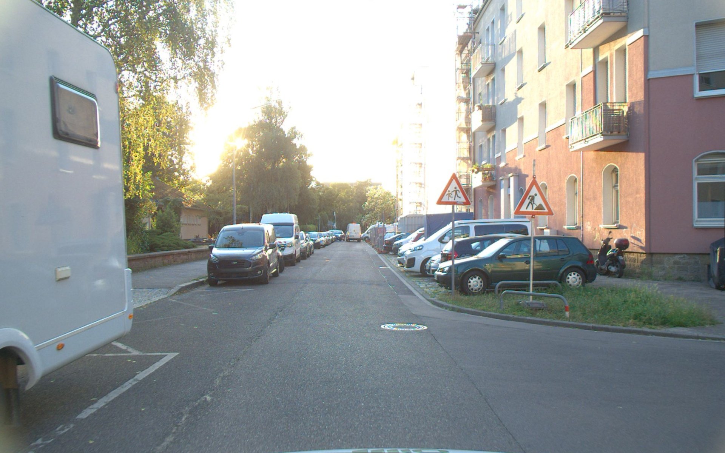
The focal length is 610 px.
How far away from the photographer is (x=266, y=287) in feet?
57.0

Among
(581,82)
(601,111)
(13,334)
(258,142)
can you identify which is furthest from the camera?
(258,142)

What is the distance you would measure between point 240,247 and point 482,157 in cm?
2678

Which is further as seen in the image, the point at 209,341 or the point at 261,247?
the point at 261,247

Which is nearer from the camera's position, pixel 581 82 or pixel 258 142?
pixel 581 82

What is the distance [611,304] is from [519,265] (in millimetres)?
3672

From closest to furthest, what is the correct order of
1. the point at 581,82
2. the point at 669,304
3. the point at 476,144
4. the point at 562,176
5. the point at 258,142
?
the point at 669,304
the point at 581,82
the point at 562,176
the point at 476,144
the point at 258,142

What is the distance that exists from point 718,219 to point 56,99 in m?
17.6

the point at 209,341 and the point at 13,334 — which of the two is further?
the point at 209,341

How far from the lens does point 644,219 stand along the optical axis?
59.7ft

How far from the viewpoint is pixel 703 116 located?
17.2 meters

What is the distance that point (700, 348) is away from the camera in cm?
851

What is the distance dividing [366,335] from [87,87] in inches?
204

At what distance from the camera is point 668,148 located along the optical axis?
17.6 metres

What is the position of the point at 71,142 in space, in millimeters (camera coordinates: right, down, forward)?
(-2516, -647, 5160)

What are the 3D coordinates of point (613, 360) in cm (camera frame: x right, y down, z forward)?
(304, 163, 757)

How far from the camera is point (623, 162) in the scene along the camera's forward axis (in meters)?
19.5

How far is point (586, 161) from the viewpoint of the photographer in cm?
2255

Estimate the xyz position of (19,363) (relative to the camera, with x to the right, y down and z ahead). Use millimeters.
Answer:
(-2419, 930, 4227)

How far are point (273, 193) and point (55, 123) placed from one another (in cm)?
5432

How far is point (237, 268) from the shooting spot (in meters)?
17.6

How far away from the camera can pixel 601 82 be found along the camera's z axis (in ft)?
70.6

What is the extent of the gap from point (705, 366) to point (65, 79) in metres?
7.50
